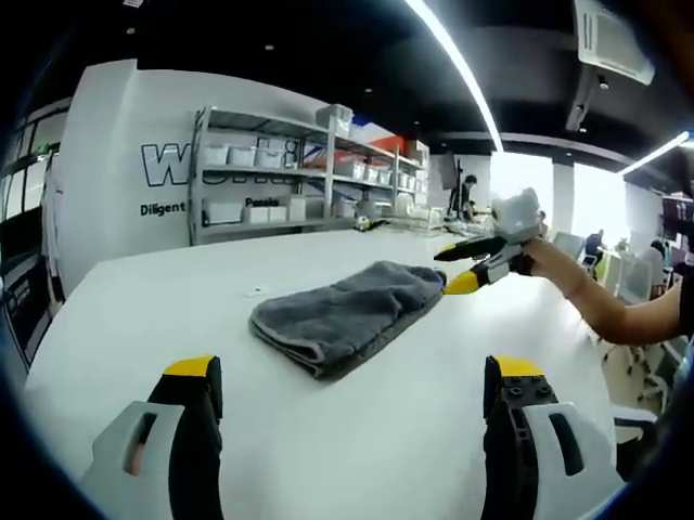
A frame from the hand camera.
Input: Work out which of point [447, 410] and point [233, 190] is closer to the camera. Format: JSON
Output: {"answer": "point [447, 410]"}
Input: Work out which of point [226, 429] and point [326, 205] is closer to the camera. Format: JSON
Output: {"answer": "point [226, 429]"}
Input: Work out which of point [219, 128] and point [431, 408] is closer to the camera. Format: JSON
Output: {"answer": "point [431, 408]"}
Input: how far is it point [273, 151] to point [431, 408]
Report lengths in cm. Format: JSON
Output: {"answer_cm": 258}
Input: How far from the camera would you say point [273, 151] is? Report lengths in cm. Format: JSON
Output: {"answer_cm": 220}
Input: What distance separates point [326, 205] from point [233, 190]? Report lengths in cm. Format: JSON
Output: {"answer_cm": 114}
